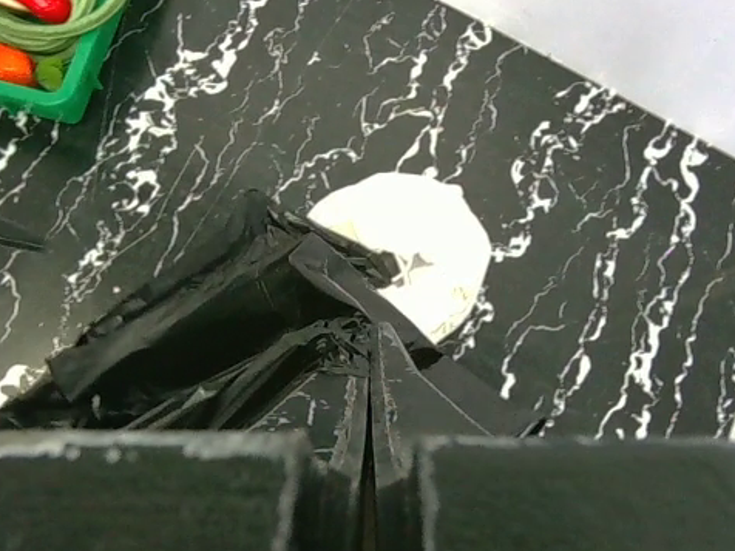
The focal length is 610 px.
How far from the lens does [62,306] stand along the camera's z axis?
1.641 feet

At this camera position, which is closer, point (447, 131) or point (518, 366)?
point (518, 366)

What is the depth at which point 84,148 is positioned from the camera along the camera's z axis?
534 millimetres

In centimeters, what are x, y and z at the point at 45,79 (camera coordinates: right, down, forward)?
(-27.3, -16.6, 50.9)

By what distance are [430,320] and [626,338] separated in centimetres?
22.5

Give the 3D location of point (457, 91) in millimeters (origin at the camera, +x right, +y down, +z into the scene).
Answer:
(90, -183, 595)

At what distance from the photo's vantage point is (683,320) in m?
0.566

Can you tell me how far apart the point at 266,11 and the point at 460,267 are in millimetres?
337

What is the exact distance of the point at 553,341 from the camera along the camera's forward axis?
1.788ft

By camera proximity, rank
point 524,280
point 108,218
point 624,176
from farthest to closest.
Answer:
point 624,176 → point 524,280 → point 108,218

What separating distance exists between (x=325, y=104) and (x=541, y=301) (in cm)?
27.5

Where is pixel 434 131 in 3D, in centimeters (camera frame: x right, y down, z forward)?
(6.5, -13.9, 58.1)

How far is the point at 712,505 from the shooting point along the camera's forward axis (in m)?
0.032

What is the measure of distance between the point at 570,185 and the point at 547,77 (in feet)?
0.393

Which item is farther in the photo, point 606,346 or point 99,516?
point 606,346

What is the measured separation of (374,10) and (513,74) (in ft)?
0.512

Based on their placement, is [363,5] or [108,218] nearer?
[108,218]

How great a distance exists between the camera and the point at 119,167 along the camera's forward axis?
0.534m

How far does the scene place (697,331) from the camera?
566 mm

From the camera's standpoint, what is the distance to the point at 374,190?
1.429 feet

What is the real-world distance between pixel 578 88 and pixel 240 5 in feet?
1.154

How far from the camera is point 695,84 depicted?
560 millimetres

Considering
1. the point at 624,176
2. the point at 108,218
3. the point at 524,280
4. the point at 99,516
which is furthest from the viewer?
the point at 624,176
